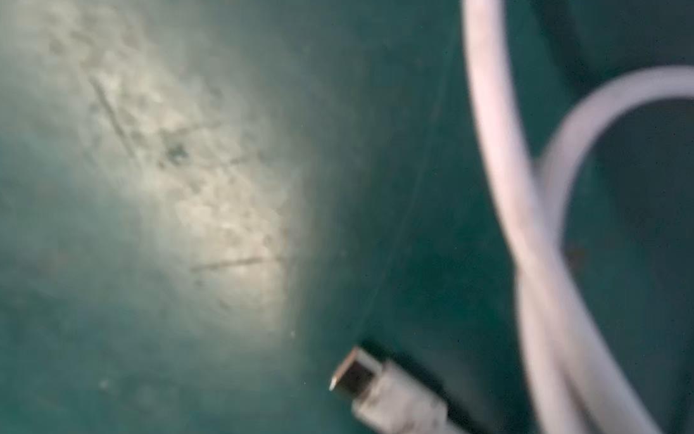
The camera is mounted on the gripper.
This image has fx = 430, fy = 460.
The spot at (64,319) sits 3.5 in from the camera.
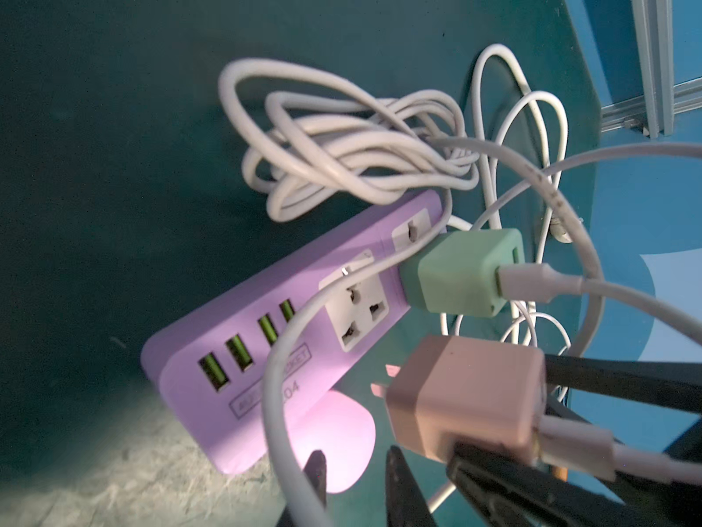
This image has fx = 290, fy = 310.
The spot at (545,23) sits 13.4 in from the camera.
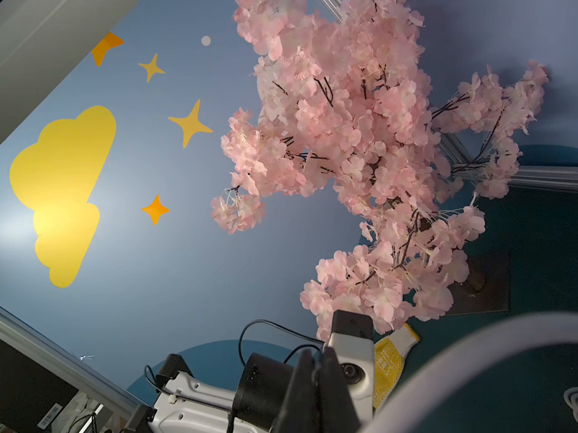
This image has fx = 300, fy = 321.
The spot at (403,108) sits 18.2 in from the camera.
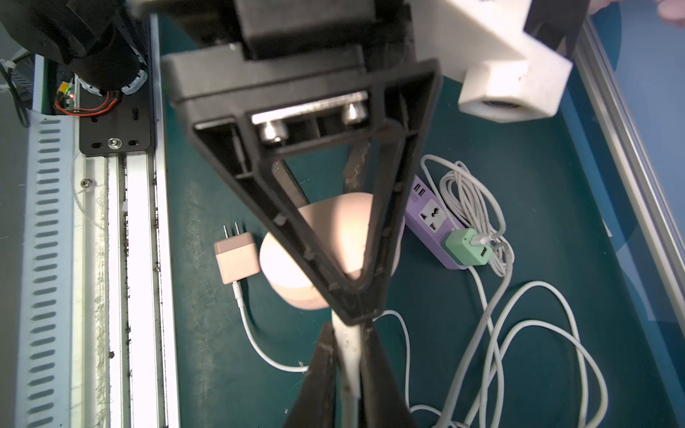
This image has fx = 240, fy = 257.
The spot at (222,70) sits 2.2 in from the camera.
